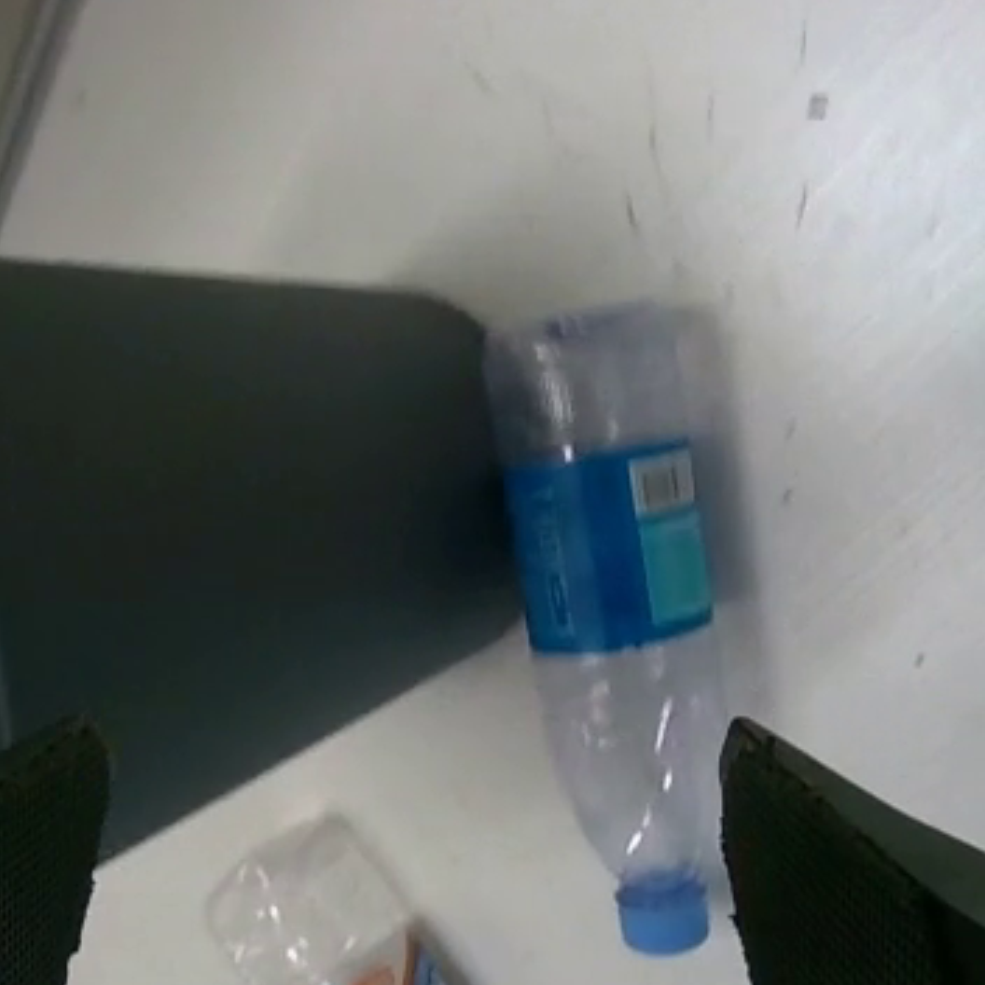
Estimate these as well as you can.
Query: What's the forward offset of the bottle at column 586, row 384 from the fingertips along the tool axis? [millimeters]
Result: 193mm ahead.
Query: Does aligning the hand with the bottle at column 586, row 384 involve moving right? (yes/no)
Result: yes
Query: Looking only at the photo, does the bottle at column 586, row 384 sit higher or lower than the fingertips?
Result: The bottle at column 586, row 384 is higher in the photo.
